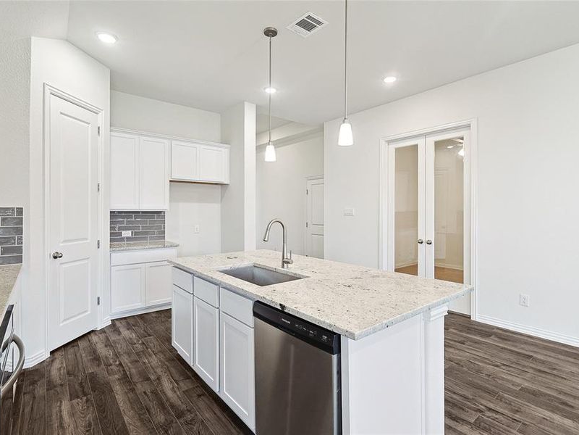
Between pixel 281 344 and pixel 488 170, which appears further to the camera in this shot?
pixel 488 170

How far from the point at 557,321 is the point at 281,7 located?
386 centimetres

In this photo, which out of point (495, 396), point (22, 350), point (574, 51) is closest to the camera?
point (22, 350)

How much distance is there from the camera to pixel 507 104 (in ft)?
11.4

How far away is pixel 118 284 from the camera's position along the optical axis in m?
3.69

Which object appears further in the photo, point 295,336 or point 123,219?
point 123,219

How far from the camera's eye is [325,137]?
565 centimetres

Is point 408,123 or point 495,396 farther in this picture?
point 408,123

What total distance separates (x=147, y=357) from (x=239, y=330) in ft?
4.74

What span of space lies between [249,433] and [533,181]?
3.51 meters

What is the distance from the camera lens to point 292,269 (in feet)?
7.76

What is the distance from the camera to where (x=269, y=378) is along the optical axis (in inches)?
64.7

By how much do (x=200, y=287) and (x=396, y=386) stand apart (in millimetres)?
1434

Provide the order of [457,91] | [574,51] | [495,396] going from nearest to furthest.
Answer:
1. [495,396]
2. [574,51]
3. [457,91]

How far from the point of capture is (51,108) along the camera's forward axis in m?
2.76

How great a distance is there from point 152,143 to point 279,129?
11.2 ft

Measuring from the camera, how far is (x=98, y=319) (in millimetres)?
3400

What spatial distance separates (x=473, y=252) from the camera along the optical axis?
12.3 feet

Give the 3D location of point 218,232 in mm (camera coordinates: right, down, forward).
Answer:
(-1151, 238, 5092)

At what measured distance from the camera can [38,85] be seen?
8.73 feet

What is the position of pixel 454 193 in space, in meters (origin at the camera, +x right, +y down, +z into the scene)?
(2.07, -0.31, 4.04)

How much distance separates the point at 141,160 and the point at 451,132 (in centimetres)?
395

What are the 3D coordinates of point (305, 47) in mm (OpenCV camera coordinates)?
(149, -1654, 3098)
